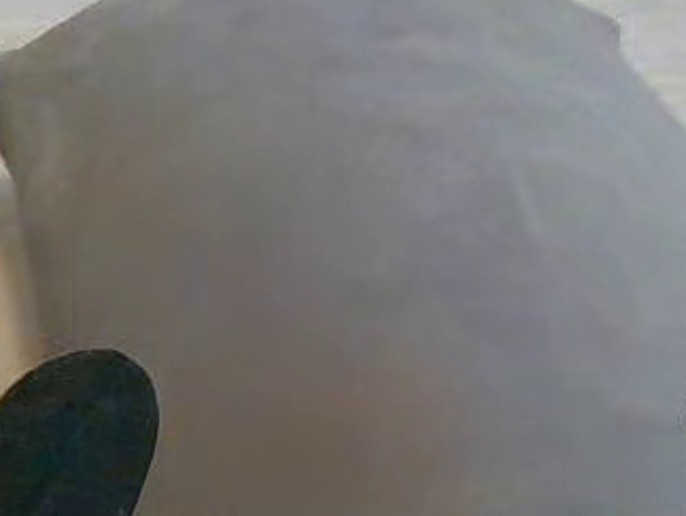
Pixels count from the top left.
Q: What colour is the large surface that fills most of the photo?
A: The large surface is grey.
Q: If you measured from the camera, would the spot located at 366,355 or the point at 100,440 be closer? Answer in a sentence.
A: Looking at the spot located at 366,355 and the point at 100,440, what sits nearer the lens is the point at 100,440.
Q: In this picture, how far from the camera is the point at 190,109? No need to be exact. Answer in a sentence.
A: The z-distance from the camera to the point at 190,109 is 0.23 m.
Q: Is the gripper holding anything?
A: No, the gripper doesn't appear to be holding anything.
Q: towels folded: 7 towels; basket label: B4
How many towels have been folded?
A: 7 towels
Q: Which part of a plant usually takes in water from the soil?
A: The roots
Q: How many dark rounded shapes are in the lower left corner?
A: There is one dark rounded shape there.
